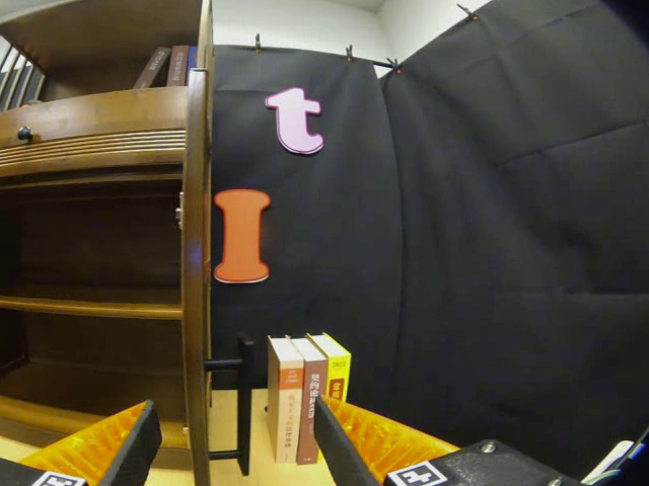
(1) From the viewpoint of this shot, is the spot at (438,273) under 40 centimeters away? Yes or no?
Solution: Yes.
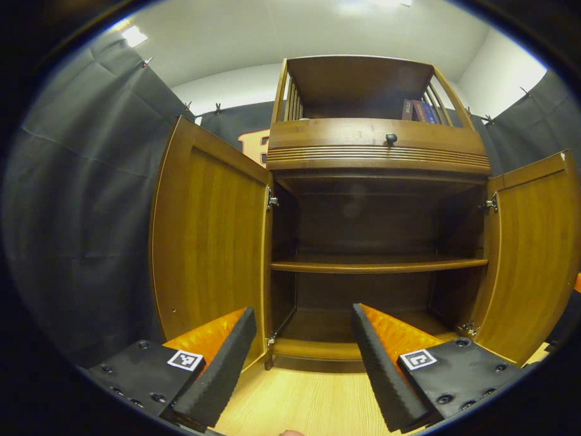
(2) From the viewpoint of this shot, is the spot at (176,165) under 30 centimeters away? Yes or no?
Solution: Yes.
